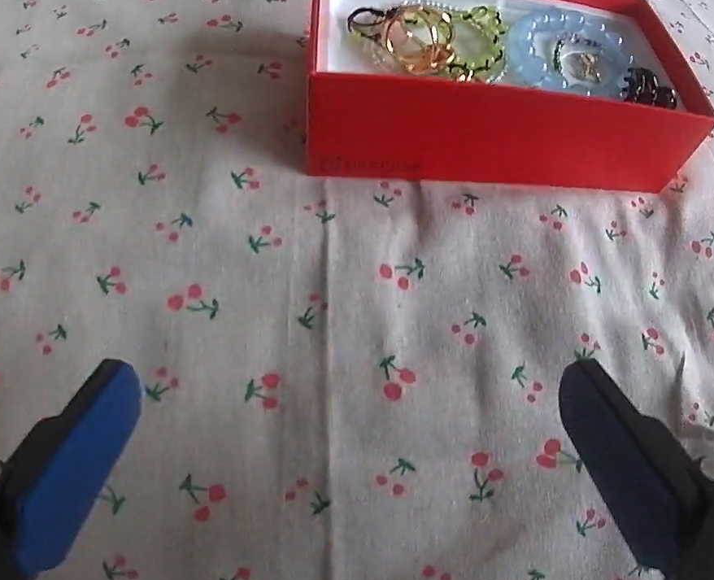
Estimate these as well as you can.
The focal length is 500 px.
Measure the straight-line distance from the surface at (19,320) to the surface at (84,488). Roughly 114 mm
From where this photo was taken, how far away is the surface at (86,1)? Roughly 228 mm
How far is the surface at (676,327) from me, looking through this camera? Roughly 186 mm
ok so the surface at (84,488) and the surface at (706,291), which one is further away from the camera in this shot The surface at (706,291)
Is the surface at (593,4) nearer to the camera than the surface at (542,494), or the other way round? The surface at (542,494)
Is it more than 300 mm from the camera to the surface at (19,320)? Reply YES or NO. NO
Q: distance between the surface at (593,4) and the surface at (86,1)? Roughly 289 mm
